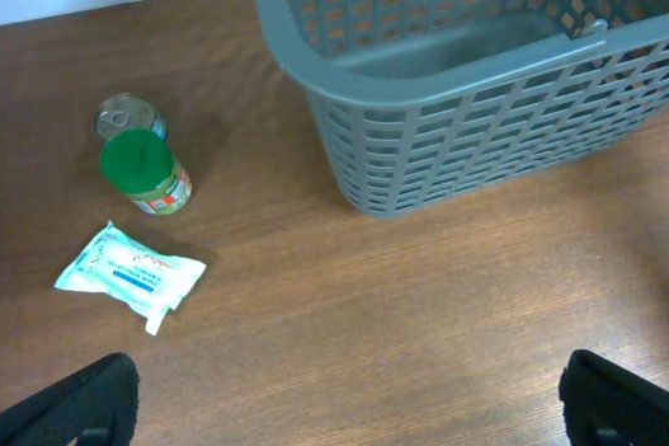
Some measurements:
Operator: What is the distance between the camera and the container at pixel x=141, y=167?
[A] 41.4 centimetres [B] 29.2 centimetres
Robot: A
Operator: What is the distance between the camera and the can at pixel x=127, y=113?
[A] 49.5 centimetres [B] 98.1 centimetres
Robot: A
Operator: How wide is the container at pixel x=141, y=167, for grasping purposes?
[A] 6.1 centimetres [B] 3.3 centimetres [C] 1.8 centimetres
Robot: A
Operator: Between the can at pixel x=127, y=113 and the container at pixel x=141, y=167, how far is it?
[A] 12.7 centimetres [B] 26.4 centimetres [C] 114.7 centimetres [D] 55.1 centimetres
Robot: A
